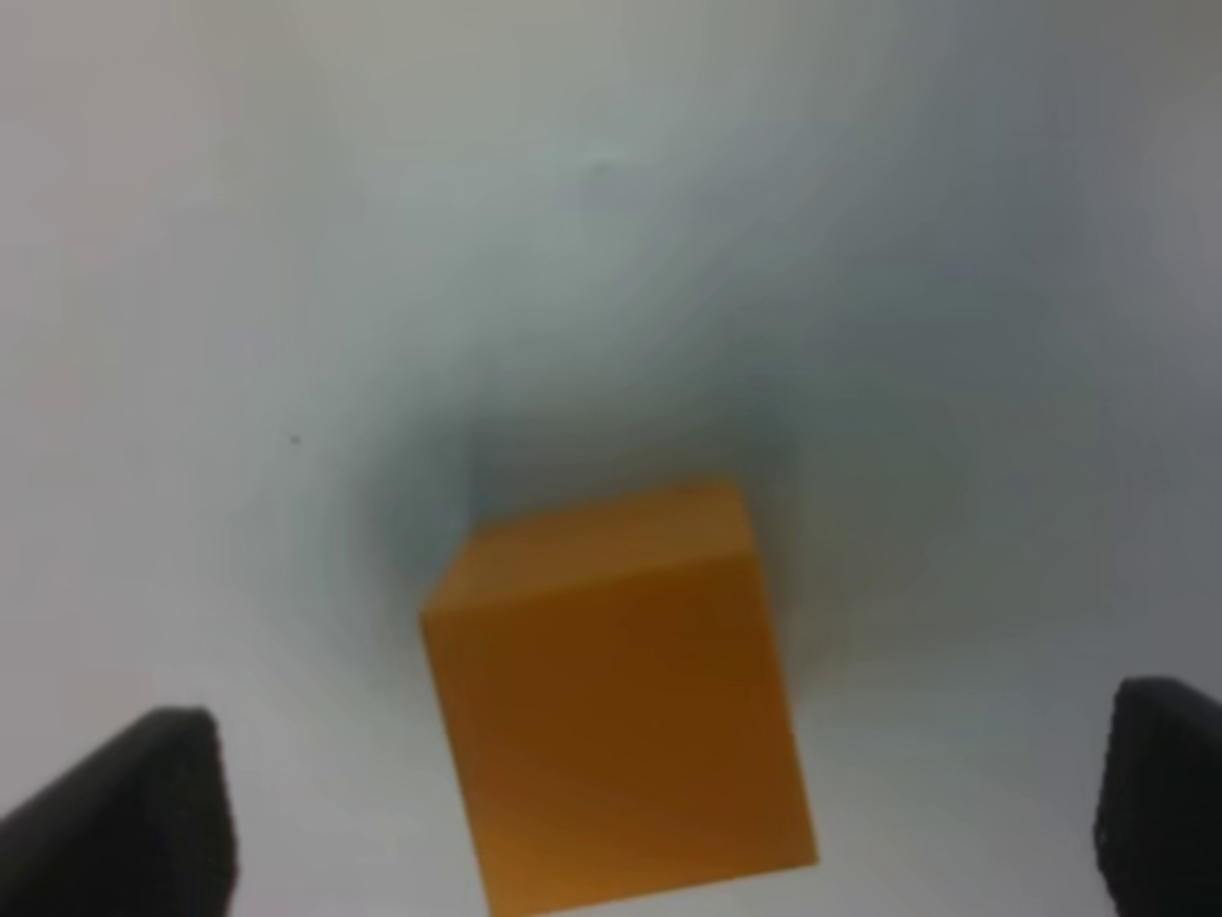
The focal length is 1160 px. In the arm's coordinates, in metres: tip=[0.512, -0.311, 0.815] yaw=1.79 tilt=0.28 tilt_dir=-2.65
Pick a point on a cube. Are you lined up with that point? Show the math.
Cube: pixel (621, 698)
Where the gripper would land: (640, 725)
Gap right in the picture ≈ -0.002 m
Gap up in the picture ≈ 0.004 m
Picture right, in the arm's axes = (cos(yaw), sin(yaw)) = (cos(1.79), sin(1.79)) = (-0.217, 0.976)
Picture up, in the arm's axes = (-sin(yaw), cos(yaw)) = (-0.976, -0.217)
Move = gap right · picture right + gap up · picture up = -0.002 · (-0.217, 0.976) + 0.004 · (-0.976, -0.217) = (-0.003, -0.003) m
Target = tip + move = (0.512, -0.311) + (-0.003, -0.003) = (0.509, -0.314) m
Distance to move = √((-0.003)² + (-0.003)²) = 0.004 m
Lined up (within 0.02 m)? 0.004 < 0.02, so yes
